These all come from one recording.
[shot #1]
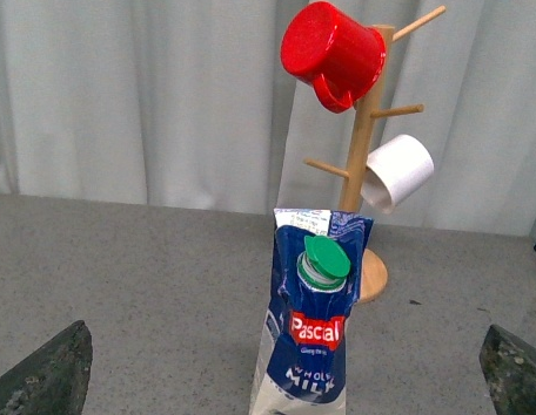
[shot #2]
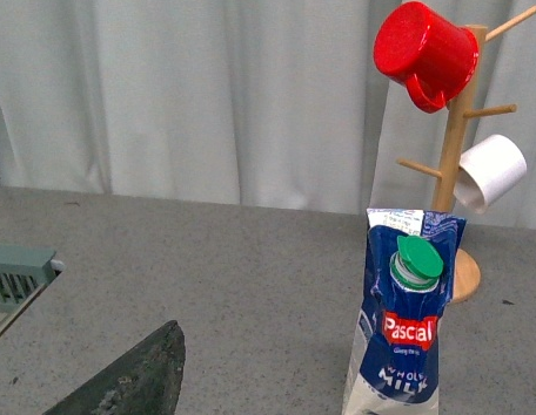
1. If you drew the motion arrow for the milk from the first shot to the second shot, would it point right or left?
right
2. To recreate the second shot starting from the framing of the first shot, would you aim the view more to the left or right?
left
